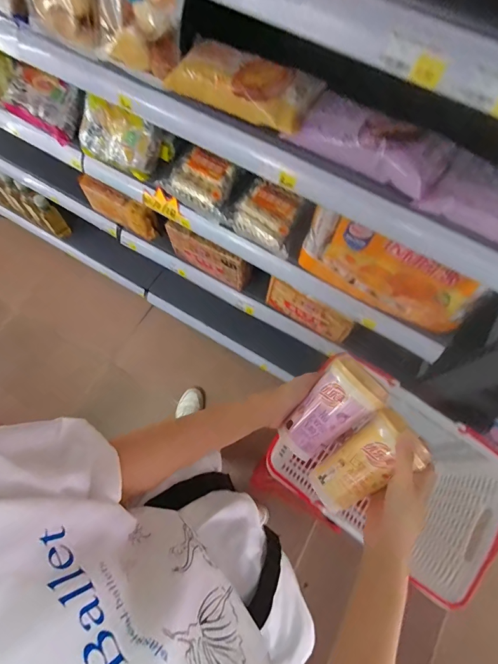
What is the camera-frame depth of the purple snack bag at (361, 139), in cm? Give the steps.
Edge pixels: (307, 113), (441, 175)
Real size across the view ≈ 18.9 cm
Apparent size = √((441 − 307)² + (175 − 113)²) = 148 px
Focal length ≈ 360 px
Distance = focal length × real size / apparent size = 360 × 18.9 / 148 = 46.0 cm
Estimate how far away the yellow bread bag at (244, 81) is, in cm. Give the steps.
Edge pixels: (178, 63), (309, 109)
Real size across the view ≈ 19.0 cm
Apparent size = √((309 − 178)² + (109 − 63)²) = 139 px
Distance = focal length × real size / apparent size = 360 × 19.0 / 139 = 49.2 cm
